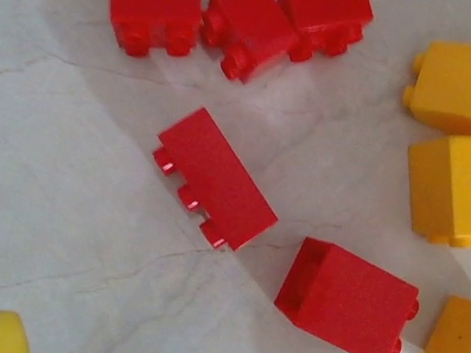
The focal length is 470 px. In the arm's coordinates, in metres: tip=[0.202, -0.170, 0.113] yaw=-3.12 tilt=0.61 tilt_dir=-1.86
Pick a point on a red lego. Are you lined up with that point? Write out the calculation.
Red lego: at (220, 187)
Where the gripper would land if it went straight down: (203, 276)
Error right in the picture ≈ 0.002 m
Error up in the picture ≈ 0.034 m
Picture right, in the arm's axes = (cos(yaw), sin(yaw)) = (cos(-3.12), sin(-3.12)) = (-1.000, -0.022)
Picture up, in the arm's axes = (-sin(yaw), cos(yaw)) = (0.022, -1.000)
Move = error right · picture right + error up · picture up = 0.002 · (-1.000, -0.022) + 0.034 · (0.022, -1.000) = (-0.001, -0.034) m
Target = tip + move = (0.202, -0.170) + (-0.001, -0.034) = (0.201, -0.204) m
Length of the move = √((-0.001)² + (-0.034)²) = 0.034 m
Lined up (within 0.02 m)? 0.034 ≥ 0.02, so no
